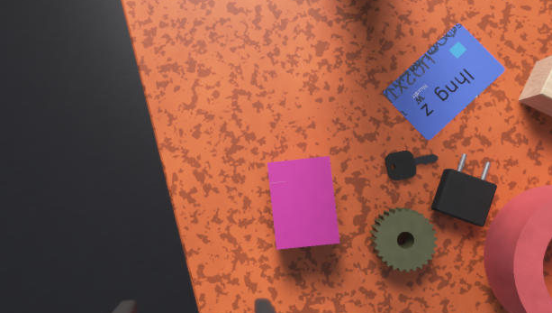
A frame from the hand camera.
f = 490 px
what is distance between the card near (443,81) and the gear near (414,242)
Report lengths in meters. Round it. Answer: ~0.13 m.
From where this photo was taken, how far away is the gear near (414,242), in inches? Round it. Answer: ~15 in.
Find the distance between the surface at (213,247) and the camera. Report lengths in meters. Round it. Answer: ~0.40 m.
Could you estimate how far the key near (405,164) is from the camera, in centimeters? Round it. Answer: ~40 cm.
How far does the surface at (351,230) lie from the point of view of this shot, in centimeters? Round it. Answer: ~40 cm.
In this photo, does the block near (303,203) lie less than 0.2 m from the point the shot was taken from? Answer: No.
